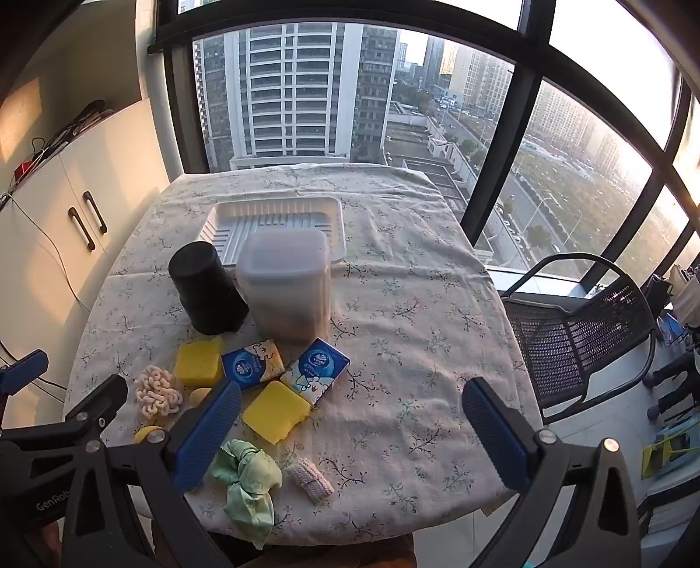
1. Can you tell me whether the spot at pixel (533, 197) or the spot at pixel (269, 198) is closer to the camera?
the spot at pixel (269, 198)
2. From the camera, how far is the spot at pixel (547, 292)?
about 1.330 m
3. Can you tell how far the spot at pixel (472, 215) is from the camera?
about 0.983 m
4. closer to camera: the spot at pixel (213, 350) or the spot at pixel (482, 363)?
the spot at pixel (213, 350)
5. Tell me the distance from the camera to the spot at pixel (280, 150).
about 0.913 m
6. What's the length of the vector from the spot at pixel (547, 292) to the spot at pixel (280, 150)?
about 1.644 m
